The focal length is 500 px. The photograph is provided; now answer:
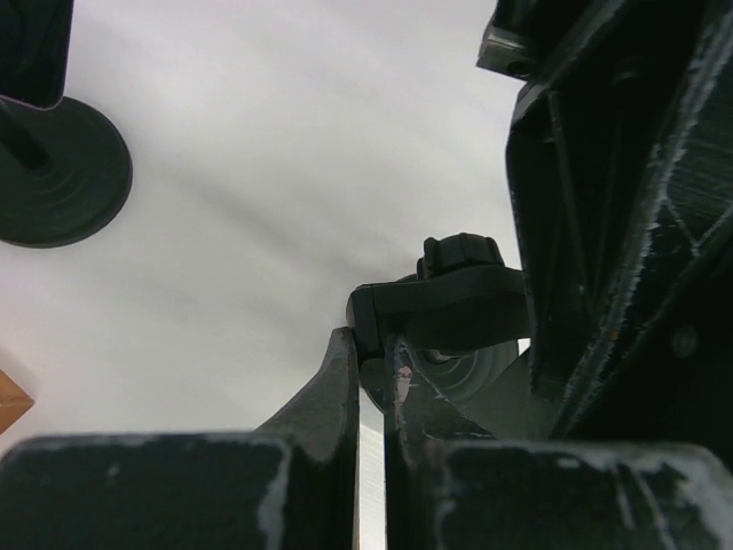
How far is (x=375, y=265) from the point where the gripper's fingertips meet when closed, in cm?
24.8

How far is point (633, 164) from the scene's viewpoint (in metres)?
0.093

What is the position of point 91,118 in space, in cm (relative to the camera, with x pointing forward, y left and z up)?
(35.7, 19.7, 11.2)

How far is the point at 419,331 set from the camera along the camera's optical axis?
0.483ft

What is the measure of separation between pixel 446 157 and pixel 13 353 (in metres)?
0.353

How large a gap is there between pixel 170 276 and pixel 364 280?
14.3 cm

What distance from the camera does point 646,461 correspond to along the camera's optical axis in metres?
0.032

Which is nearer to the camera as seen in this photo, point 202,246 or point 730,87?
point 730,87

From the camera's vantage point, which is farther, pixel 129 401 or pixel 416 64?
pixel 416 64

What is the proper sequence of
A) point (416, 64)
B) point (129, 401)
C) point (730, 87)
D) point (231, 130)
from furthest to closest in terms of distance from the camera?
point (416, 64) → point (231, 130) → point (129, 401) → point (730, 87)

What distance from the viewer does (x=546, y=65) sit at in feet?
0.356

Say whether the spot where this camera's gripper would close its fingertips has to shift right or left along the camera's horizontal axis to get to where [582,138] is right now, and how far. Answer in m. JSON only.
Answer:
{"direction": "right", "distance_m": 0.042}

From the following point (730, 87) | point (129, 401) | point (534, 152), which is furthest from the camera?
point (129, 401)

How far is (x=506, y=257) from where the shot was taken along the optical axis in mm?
424

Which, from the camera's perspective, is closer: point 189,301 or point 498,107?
point 189,301

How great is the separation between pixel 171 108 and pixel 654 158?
38.5 centimetres

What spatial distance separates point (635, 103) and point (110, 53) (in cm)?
40.8

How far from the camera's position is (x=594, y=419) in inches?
3.81

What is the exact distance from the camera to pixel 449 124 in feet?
1.446

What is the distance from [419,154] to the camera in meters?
0.427

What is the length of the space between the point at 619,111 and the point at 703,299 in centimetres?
4.2

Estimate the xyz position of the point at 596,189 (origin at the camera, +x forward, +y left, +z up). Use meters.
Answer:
(0.099, -0.047, 0.017)

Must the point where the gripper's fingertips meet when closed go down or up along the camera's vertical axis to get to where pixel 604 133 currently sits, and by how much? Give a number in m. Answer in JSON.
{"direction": "up", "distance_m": 0.048}

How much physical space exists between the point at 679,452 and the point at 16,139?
1.208 ft

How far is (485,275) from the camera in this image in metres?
0.142

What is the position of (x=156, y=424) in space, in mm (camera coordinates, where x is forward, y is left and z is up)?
(335, 141, -100)

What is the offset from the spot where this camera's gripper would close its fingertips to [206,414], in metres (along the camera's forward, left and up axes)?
(0.194, 0.112, -0.077)
